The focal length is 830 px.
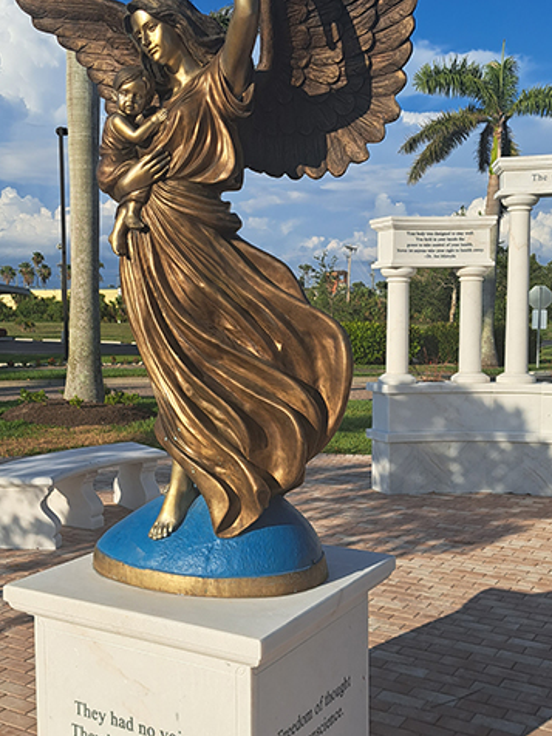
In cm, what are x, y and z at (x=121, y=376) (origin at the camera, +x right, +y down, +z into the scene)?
(-478, 26, 2546)

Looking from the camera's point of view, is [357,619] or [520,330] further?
[520,330]

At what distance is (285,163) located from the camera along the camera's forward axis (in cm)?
372

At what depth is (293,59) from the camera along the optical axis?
11.4ft

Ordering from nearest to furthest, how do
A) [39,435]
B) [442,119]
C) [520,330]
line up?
1. [520,330]
2. [39,435]
3. [442,119]

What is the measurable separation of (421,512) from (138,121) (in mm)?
6633

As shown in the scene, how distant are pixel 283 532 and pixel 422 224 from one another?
7404 millimetres

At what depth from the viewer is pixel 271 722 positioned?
2.93 metres

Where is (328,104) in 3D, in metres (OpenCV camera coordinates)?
(0.22, -1.12, 3.59)

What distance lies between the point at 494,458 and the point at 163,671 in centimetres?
775

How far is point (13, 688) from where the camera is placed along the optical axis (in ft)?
15.0

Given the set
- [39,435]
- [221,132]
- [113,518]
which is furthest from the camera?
[39,435]

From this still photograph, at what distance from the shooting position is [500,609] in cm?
599

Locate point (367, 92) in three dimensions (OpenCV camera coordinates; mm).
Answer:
(378, -1155, 3545)

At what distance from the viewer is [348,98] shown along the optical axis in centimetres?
356

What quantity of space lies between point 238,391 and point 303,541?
648mm

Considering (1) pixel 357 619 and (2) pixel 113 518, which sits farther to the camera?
(2) pixel 113 518

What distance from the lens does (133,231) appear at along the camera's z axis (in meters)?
3.19

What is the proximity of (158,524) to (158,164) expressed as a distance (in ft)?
4.54

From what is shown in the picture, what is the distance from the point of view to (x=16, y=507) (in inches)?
288

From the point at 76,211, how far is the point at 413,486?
287 inches

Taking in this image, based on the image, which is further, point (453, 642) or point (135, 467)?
point (135, 467)

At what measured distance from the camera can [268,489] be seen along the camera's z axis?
316 centimetres
